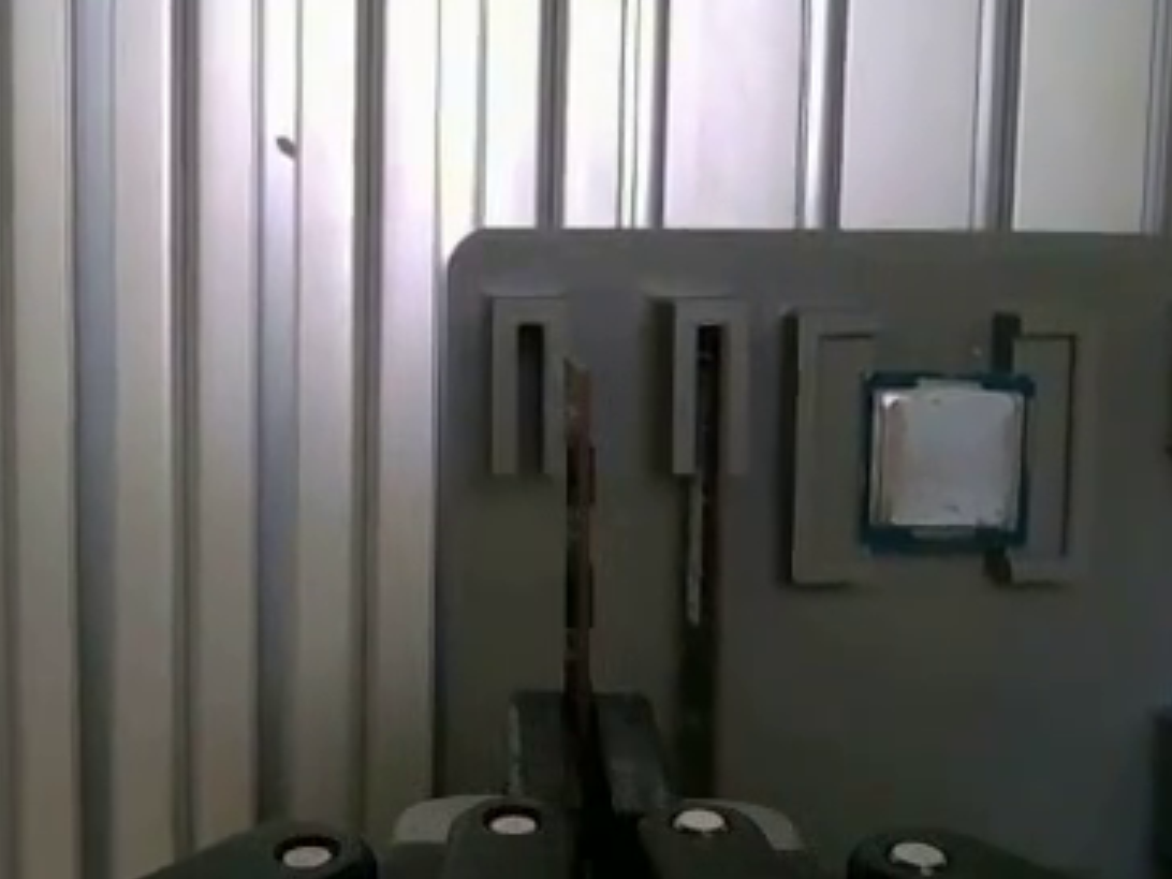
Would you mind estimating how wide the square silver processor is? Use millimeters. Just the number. 32
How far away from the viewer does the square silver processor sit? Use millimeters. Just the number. 264
